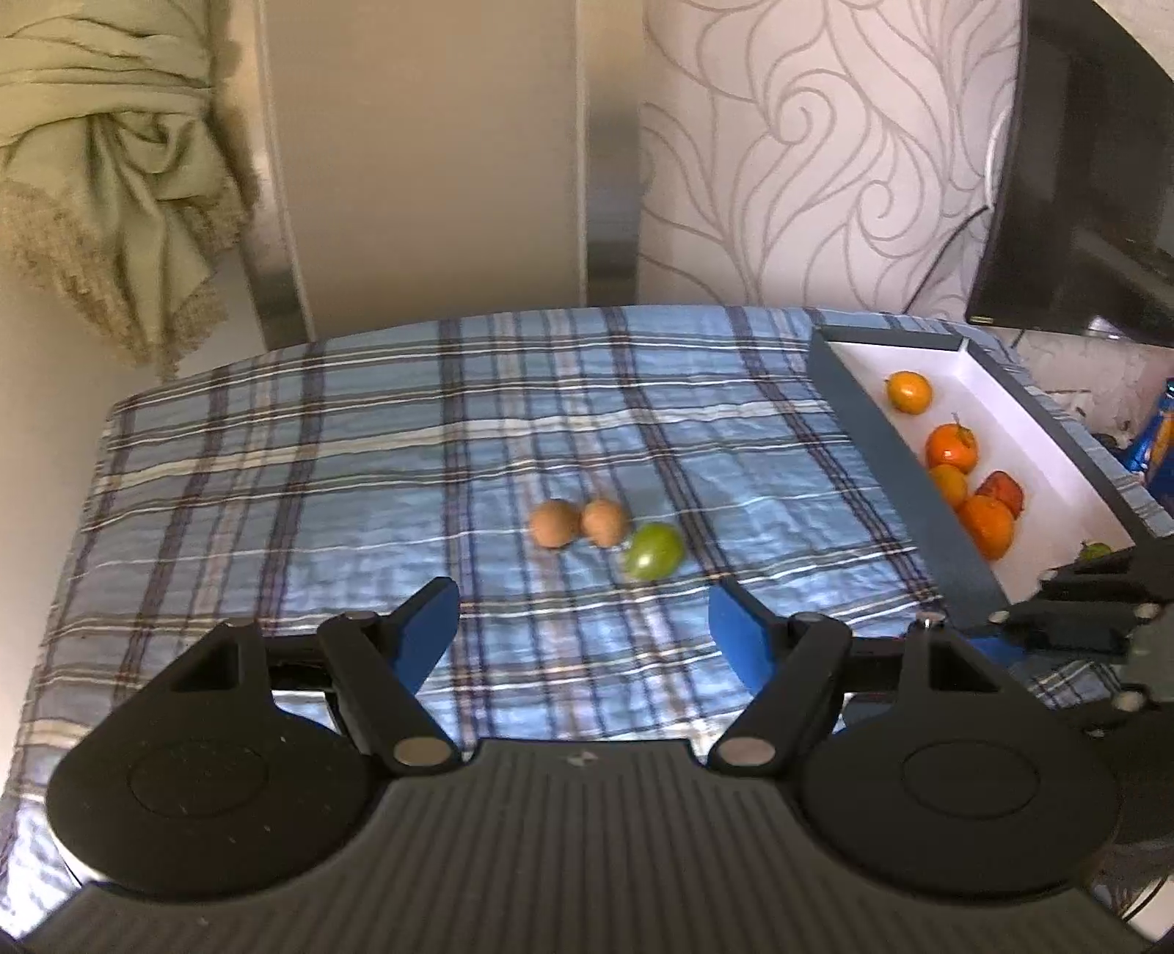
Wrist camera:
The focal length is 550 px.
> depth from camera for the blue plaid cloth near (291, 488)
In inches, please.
~12.2 in.
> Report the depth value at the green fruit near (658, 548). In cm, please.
~25.5 cm.
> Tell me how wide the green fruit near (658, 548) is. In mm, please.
~29 mm.
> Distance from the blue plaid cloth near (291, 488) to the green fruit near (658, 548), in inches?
~8.9 in.
